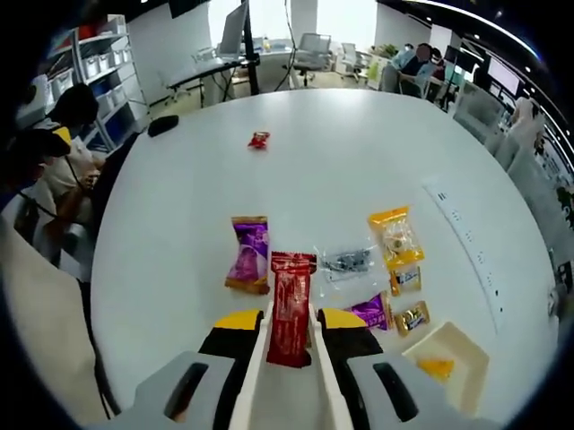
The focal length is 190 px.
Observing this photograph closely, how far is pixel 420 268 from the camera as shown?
0.18 meters

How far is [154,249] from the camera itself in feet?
0.65

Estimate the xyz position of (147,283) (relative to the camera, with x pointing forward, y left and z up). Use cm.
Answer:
(17.2, 17.2, -7.5)

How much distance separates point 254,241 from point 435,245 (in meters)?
0.23

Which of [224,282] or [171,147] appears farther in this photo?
[171,147]

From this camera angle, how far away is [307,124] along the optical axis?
1.140ft

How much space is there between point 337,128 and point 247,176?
21.2 cm

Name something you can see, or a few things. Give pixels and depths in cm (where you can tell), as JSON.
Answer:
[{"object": "yellow packet", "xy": [395, 235], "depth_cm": 18.7}, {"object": "clear packet", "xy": [350, 260]}, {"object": "purple packet", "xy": [249, 253], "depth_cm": 17.8}, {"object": "small red packet", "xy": [259, 138], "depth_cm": 29.9}, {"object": "long red snack packet", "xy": [290, 309], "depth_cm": 12.5}, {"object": "cream container", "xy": [448, 354]}]

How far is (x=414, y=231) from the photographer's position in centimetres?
20.9

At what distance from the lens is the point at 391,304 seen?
16.3 cm

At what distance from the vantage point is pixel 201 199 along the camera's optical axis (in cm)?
24.1

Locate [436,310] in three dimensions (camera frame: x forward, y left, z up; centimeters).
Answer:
(15.1, -16.7, -10.2)

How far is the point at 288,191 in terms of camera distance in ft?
0.81

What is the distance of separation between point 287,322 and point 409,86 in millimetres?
2237

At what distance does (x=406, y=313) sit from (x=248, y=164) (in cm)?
28.7

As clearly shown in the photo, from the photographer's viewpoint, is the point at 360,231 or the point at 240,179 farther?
the point at 240,179

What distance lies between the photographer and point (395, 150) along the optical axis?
305mm

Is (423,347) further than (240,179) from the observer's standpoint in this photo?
No
